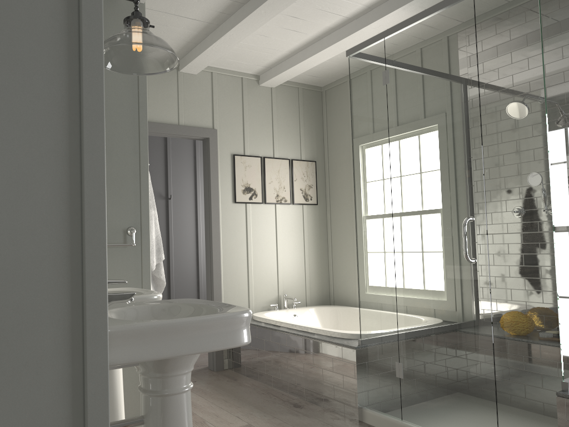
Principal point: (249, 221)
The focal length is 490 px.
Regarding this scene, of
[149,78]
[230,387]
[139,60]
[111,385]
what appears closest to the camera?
[139,60]

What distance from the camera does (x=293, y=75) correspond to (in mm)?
4591

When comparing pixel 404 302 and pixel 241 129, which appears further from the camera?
pixel 241 129

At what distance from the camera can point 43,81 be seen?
1.14 m

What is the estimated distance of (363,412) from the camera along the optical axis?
304 centimetres

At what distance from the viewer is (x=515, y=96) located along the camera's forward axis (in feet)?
7.37

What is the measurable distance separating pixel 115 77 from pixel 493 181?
7.29ft

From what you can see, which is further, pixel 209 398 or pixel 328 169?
pixel 328 169

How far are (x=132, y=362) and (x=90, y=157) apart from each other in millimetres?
584

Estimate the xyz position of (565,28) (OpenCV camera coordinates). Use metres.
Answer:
(1.45, -0.88, 2.26)

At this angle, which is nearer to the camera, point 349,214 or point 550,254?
point 550,254

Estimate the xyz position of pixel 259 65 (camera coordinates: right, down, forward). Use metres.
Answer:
(0.09, -1.45, 4.56)

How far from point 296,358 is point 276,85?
8.77ft

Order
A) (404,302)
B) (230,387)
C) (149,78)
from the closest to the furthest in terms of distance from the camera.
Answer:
(404,302)
(230,387)
(149,78)

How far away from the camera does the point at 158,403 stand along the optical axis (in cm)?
161

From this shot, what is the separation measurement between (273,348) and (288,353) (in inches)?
7.9

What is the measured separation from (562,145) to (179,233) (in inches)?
165

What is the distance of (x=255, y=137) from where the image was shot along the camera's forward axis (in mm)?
4778

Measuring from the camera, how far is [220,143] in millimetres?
4573

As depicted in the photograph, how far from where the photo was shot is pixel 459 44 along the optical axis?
8.17 feet

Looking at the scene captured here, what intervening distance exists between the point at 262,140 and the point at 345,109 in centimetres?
92

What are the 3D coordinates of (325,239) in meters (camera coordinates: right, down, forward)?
(0.80, 0.20, 5.16)

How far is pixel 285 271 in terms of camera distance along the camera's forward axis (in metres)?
4.86
